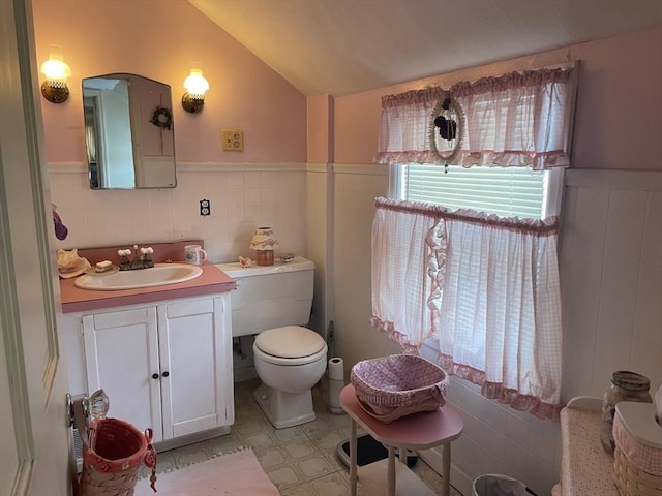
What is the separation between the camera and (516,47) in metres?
1.69

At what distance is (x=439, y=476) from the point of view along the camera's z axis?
229 cm

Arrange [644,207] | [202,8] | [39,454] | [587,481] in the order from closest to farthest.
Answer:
[39,454] → [587,481] → [644,207] → [202,8]

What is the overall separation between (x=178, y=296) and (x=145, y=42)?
1.39m

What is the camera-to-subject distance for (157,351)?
7.68 ft

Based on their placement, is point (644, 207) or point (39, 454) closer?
point (39, 454)

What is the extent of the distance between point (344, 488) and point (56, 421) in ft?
5.64

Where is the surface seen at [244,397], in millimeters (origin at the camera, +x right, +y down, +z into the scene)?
(-539, 933, 3051)

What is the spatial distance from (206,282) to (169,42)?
1.35m

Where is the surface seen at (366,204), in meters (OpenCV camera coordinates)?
(0.20, -0.24, 2.67)

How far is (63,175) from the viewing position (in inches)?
99.1

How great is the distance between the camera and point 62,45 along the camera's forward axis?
2426 millimetres

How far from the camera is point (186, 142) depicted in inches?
111

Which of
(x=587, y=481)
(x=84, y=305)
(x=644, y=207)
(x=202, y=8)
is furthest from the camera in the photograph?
(x=202, y=8)

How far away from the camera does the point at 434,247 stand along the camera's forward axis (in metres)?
2.06

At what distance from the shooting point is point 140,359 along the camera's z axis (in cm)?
231

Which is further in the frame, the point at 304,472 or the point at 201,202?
the point at 201,202

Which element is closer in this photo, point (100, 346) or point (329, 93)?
point (100, 346)

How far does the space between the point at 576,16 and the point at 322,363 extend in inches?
75.5

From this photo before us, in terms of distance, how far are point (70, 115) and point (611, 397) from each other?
2625 mm

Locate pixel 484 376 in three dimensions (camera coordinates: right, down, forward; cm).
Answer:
(59, 49, 187)

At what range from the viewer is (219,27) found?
2789 mm

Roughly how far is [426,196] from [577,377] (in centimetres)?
102
